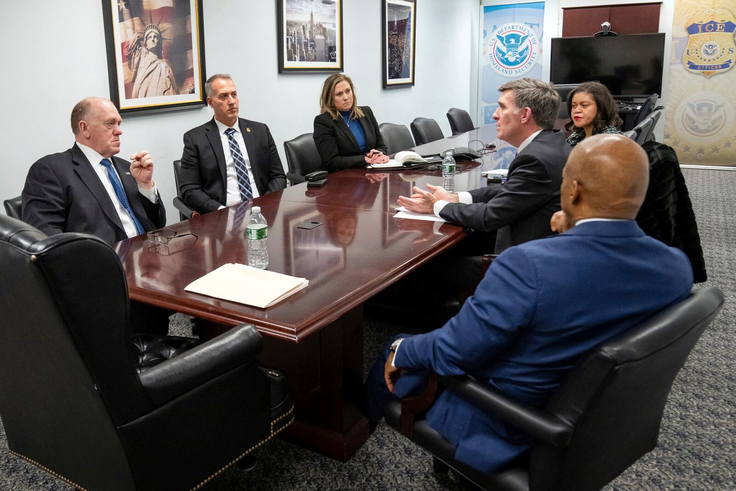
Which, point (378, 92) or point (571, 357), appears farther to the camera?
point (378, 92)

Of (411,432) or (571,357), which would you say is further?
(411,432)

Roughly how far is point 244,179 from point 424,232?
1631 millimetres

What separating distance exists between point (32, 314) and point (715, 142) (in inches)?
354

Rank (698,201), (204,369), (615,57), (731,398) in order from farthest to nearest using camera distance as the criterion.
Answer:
(615,57)
(698,201)
(731,398)
(204,369)

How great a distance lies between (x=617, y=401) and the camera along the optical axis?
1283mm

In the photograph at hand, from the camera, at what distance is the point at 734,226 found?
5246 millimetres

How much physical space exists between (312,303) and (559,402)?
0.74m

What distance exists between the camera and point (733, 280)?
3.95 m

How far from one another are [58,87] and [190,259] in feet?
6.69

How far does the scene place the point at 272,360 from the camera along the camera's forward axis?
7.38 feet

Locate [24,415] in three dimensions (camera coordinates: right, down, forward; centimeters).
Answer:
(-95, 47, 167)

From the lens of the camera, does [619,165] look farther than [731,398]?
No

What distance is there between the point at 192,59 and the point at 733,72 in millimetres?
7184

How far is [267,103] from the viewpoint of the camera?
5.18 m

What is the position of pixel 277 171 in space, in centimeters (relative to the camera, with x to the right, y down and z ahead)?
(-59, -48, 393)

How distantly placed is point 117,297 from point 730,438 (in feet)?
7.37

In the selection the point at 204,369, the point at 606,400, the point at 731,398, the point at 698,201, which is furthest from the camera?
the point at 698,201

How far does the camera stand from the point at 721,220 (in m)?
5.48

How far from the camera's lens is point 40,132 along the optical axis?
136 inches

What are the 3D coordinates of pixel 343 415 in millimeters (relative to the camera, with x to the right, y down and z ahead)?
(-86, 603, 2141)

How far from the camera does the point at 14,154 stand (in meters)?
3.33

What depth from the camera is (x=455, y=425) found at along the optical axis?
5.19 feet
